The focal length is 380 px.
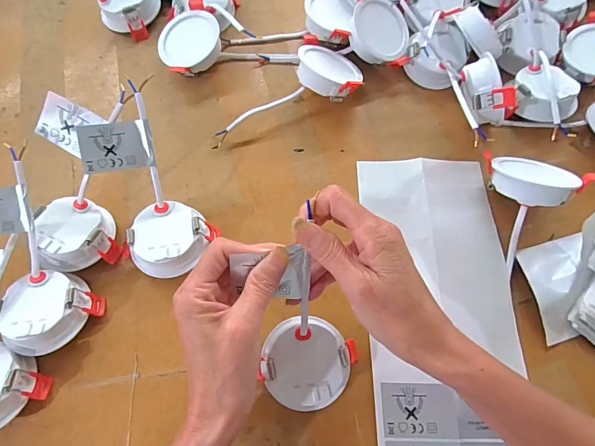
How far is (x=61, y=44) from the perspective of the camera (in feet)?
1.43

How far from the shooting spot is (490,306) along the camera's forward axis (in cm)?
33.3

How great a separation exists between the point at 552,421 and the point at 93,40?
562mm

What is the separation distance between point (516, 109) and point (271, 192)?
0.28 metres

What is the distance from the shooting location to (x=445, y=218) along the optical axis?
1.191ft

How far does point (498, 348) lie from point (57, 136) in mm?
418

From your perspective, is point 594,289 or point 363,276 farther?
point 594,289

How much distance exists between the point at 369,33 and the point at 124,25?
28.4 cm

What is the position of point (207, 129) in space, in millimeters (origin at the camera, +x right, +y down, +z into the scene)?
(-98, -101, 405)

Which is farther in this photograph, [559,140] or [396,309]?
[559,140]

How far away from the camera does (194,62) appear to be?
15.89 inches

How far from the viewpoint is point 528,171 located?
1.188 ft

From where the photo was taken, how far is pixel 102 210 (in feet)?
1.15

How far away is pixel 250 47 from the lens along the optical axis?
0.45 m

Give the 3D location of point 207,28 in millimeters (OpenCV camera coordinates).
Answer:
(-98, -211, 406)

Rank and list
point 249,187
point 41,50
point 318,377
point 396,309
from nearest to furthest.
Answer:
point 396,309 → point 318,377 → point 249,187 → point 41,50

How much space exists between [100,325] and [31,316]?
54 mm

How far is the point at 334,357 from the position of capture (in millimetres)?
297

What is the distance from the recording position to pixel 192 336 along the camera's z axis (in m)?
0.23

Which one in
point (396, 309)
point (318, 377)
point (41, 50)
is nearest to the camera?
point (396, 309)

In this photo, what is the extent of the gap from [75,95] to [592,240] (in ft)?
1.75

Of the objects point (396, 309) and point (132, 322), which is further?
point (132, 322)

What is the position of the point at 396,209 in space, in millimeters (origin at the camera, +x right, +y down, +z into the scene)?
(96, -13, 375)
